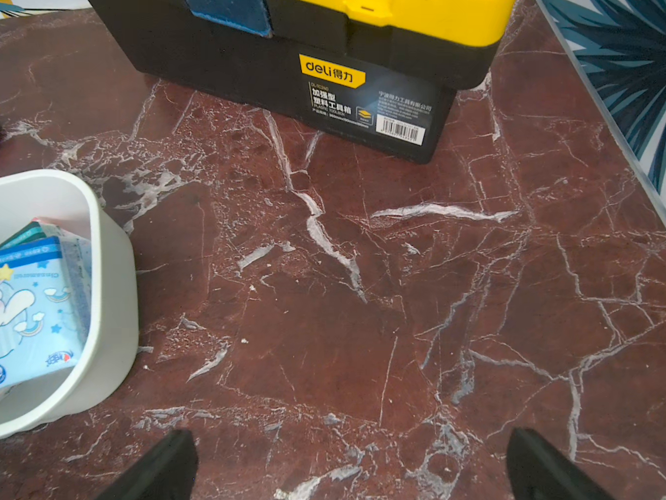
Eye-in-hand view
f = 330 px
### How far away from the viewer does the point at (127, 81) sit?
Approximately 14.7 inches

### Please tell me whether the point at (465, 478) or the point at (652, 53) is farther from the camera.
The point at (652, 53)

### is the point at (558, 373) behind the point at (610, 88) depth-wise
No

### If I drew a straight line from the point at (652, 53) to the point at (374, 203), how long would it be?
Approximately 13.0 inches

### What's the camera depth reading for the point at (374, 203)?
Approximately 11.9 inches

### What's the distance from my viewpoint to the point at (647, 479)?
Approximately 8.3 inches

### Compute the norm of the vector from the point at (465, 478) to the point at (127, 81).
Approximately 18.5 inches

